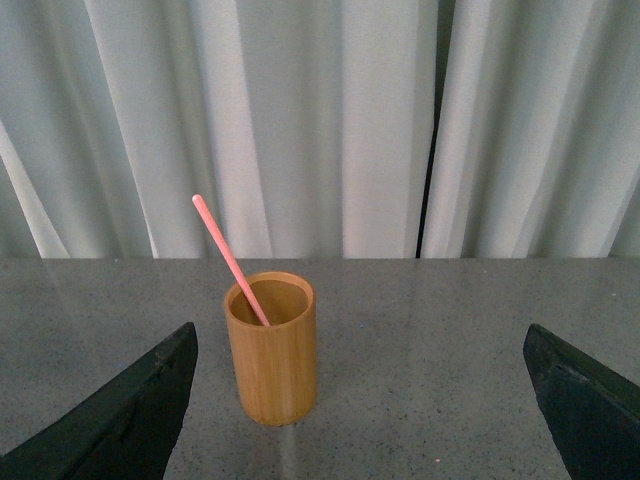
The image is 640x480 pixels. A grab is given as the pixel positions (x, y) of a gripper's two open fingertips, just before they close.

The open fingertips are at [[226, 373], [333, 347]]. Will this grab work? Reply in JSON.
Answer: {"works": false, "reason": "slips"}

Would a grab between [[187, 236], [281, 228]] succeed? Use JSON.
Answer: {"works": false, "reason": "slips"}

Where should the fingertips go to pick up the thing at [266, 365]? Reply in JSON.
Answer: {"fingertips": [[222, 328], [319, 308]]}

